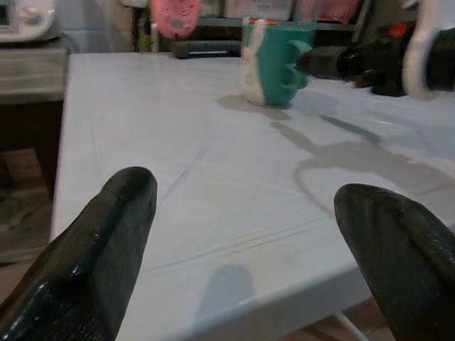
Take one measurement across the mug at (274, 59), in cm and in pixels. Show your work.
True size ≈ 9.4 cm
Edges: (270, 105), (278, 25)
Size in pixels = √((278 - 270)² + (105 - 25)²) = 80 px
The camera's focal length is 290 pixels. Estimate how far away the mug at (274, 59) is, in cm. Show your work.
Distance from the camera = focal length · true size / size in pixels = 290 · 9.4 / 80 = 34.1 cm
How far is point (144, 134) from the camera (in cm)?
28.7
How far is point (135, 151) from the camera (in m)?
0.25
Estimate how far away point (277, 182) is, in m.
0.22
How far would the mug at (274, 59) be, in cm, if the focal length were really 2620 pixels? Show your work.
Distance from the camera = focal length · true size / size in pixels = 2620 · 9.4 / 80 = 307.9 cm
